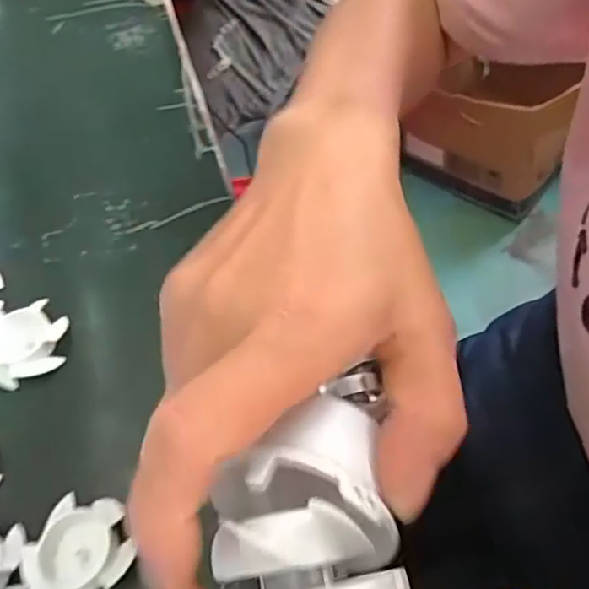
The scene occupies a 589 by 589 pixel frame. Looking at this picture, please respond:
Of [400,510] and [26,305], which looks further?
[26,305]

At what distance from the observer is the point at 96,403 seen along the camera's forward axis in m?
0.295

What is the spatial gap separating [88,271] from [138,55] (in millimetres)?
192

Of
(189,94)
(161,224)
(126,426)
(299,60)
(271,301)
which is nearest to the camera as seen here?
(271,301)

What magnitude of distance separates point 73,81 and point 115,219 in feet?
0.480

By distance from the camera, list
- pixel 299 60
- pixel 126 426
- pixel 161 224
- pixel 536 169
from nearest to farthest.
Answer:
pixel 126 426 < pixel 161 224 < pixel 299 60 < pixel 536 169

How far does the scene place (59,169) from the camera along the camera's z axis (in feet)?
1.286

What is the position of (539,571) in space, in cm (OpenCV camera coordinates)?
(14.5, 16.3, 40.6)

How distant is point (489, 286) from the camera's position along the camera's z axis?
3.834 ft

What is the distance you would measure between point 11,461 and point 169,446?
0.169m

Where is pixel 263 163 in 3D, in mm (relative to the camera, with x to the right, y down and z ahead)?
(-11, -46, 221)

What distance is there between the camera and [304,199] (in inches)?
7.78

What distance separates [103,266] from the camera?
33.8 centimetres

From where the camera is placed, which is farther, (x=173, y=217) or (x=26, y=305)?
(x=173, y=217)

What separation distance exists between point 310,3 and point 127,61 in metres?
0.449

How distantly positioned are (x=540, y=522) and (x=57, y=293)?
0.321 metres

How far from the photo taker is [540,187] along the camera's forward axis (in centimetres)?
121.3

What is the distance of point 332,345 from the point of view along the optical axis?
0.168m

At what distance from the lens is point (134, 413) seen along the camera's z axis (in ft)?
0.953

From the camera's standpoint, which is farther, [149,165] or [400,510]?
[149,165]

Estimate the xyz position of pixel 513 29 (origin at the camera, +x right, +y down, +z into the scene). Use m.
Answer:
(0.105, -0.127, 0.299)

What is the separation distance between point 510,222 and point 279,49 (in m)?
0.642

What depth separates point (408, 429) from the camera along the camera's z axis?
176mm
